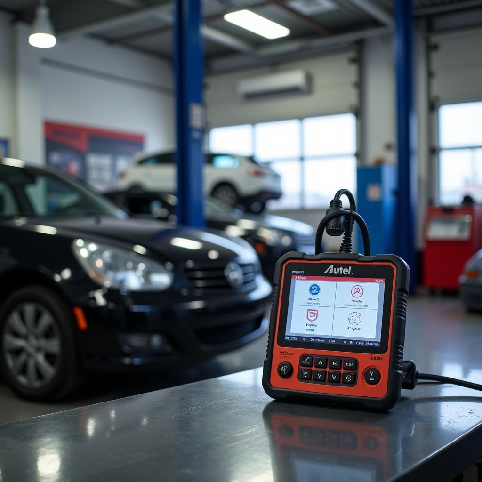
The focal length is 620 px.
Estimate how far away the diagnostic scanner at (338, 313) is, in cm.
108.4
